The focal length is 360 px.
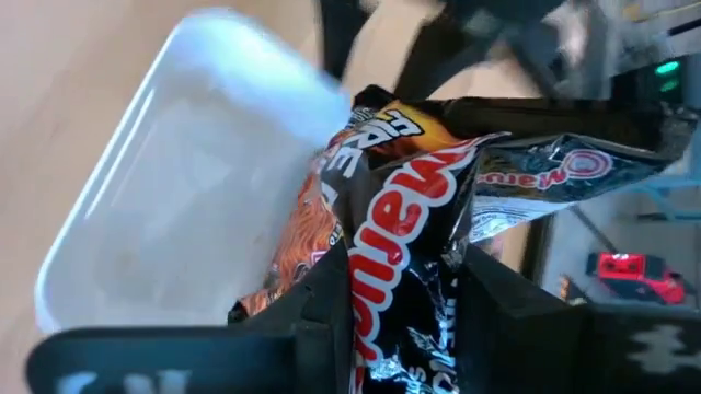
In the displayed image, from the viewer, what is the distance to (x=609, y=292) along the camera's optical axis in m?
2.34

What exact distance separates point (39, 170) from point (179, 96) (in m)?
0.08

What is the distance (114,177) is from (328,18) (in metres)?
0.14

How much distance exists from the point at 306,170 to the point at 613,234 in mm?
3020

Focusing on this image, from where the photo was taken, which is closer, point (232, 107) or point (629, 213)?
point (232, 107)

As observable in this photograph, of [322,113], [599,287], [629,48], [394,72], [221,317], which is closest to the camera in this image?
[221,317]

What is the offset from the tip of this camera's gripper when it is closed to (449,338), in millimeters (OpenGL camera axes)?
(12, -14, 29)

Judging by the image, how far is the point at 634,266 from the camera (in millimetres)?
2094

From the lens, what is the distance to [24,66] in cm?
17.1

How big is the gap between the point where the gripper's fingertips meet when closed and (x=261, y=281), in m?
0.14

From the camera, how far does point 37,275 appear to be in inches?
6.55

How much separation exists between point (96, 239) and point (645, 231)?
12.347 feet

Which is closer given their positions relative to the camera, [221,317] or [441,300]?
[441,300]

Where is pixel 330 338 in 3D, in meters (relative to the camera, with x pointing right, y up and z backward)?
(-0.003, -0.023, -0.058)

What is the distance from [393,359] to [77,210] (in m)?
0.18

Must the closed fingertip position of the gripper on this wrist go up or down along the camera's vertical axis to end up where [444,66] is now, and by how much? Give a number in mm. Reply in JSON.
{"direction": "up", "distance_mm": 94}

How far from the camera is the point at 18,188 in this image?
166 millimetres

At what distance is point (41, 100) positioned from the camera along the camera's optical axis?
0.569ft

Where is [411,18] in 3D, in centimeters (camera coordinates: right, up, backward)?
(5.9, 16.9, -34.0)

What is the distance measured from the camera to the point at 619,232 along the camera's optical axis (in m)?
2.61

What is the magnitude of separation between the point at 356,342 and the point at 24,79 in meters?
0.20

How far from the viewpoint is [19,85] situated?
0.556 ft

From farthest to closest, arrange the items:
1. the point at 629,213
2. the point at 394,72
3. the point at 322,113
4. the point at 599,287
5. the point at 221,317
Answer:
the point at 629,213, the point at 599,287, the point at 394,72, the point at 322,113, the point at 221,317

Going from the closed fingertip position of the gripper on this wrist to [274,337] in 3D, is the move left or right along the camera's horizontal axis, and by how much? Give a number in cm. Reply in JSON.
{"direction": "left", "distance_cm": 1.8}

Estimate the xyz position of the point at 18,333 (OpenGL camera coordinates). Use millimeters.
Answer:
(-150, -62, -161)

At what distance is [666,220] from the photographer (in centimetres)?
312.1

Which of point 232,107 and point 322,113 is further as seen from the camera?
point 322,113
